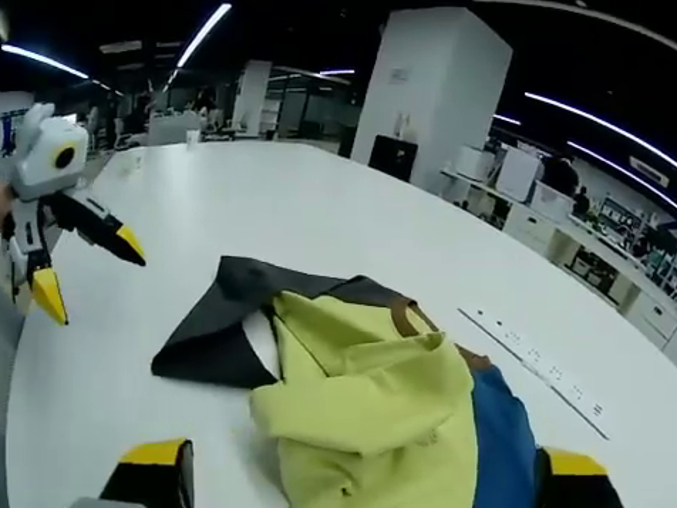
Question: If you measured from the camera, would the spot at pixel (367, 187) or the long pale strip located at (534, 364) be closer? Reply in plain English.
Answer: Of the spot at pixel (367, 187) and the long pale strip located at (534, 364), the camera is closer to the long pale strip located at (534, 364).

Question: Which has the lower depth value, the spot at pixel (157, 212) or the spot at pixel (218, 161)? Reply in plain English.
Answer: Comparing the spot at pixel (157, 212) with the spot at pixel (218, 161), the nearer to the camera is the spot at pixel (157, 212).

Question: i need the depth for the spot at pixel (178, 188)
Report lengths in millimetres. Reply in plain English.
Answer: The spot at pixel (178, 188) sits 663 millimeters from the camera.

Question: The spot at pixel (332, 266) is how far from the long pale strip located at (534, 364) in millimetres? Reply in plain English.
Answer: A straight line from the long pale strip located at (534, 364) to the spot at pixel (332, 266) would be 312 millimeters long.

